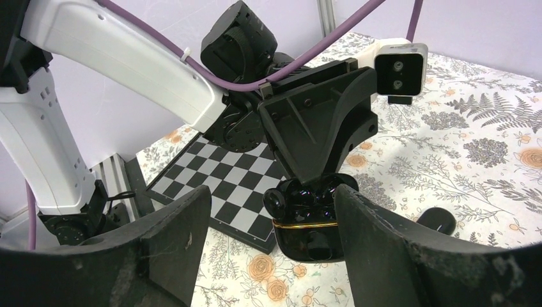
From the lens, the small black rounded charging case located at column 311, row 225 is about 158mm away.
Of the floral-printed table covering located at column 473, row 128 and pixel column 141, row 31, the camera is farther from the floral-printed table covering located at column 473, row 128.
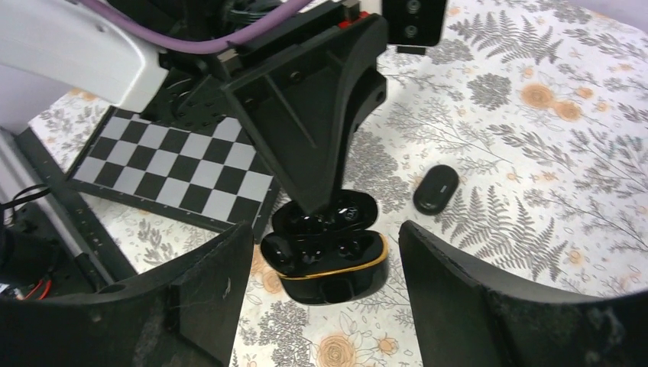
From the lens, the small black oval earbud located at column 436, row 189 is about 381mm away.
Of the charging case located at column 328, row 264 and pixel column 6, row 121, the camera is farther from pixel column 6, row 121.
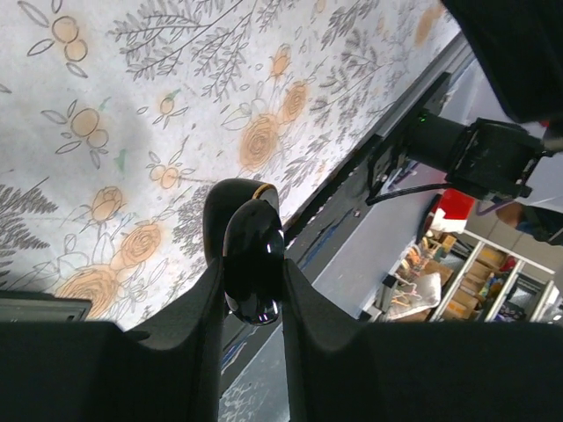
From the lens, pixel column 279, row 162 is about 297mm away.
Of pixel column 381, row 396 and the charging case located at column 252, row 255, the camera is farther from the charging case located at column 252, row 255.
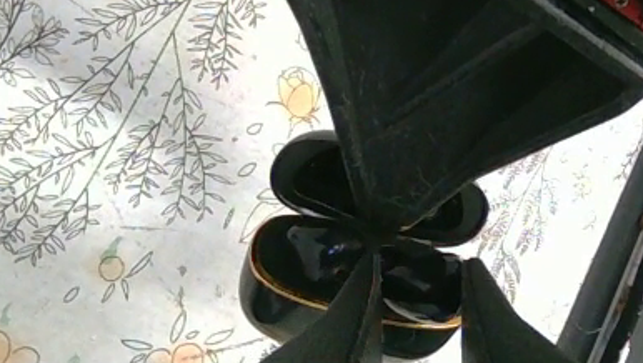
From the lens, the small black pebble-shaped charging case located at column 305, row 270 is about 157mm away.
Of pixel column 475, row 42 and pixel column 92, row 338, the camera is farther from pixel column 92, row 338.
